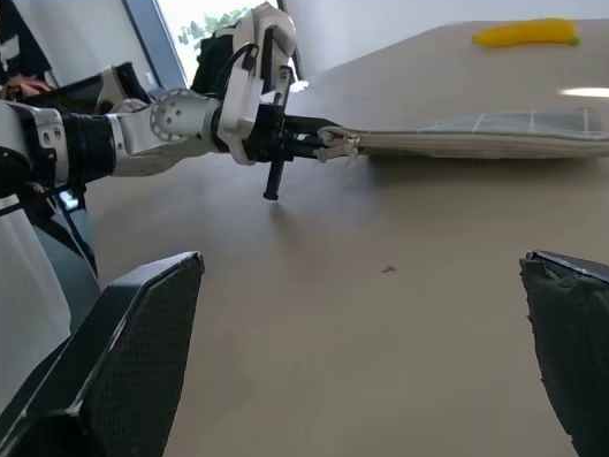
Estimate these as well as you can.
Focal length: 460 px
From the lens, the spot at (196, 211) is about 18.5 in away.
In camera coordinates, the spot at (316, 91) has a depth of 29.7 in.
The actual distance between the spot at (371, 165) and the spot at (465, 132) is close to 4.2 in.
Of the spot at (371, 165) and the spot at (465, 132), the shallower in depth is the spot at (465, 132).
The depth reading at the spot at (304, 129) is 15.7 in.
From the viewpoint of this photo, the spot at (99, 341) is 2.5 in away.
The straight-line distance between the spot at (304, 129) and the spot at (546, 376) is 13.2 in.
